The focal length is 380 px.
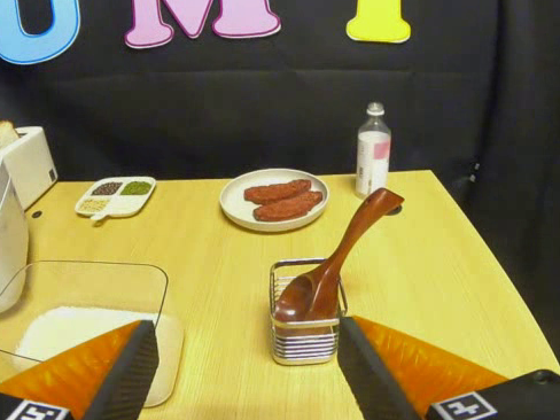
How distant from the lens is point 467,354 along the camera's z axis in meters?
0.358

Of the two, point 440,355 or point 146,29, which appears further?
point 146,29

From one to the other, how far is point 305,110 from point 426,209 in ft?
1.292

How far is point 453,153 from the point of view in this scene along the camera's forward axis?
958 millimetres

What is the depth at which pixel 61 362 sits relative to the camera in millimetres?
98

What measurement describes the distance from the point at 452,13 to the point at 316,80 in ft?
1.407

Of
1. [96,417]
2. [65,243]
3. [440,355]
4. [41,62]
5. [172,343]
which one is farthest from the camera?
[41,62]

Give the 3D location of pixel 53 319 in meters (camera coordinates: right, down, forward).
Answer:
(-0.289, 0.176, 0.401)

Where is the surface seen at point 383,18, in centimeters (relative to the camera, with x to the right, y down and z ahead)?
(25.8, -49.5, 73.5)

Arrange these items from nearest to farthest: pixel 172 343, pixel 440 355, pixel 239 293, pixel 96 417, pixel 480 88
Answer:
pixel 96 417 → pixel 440 355 → pixel 172 343 → pixel 239 293 → pixel 480 88

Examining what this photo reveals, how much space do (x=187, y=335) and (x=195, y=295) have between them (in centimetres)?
7.7

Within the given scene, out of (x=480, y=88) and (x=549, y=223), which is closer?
(x=549, y=223)

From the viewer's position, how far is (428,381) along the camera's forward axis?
0.311 ft

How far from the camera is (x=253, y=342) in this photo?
0.406 metres

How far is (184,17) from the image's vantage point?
686 mm

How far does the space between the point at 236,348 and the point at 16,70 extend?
875 mm

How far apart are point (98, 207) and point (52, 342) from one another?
37.2 centimetres

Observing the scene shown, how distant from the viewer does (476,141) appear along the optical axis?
3.109 ft

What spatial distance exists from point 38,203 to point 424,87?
0.986m

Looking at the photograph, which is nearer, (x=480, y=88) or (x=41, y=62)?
(x=41, y=62)

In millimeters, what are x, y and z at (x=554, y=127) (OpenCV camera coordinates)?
(679, -192, 693)

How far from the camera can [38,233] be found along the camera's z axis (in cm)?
60.3

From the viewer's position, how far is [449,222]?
0.599 meters
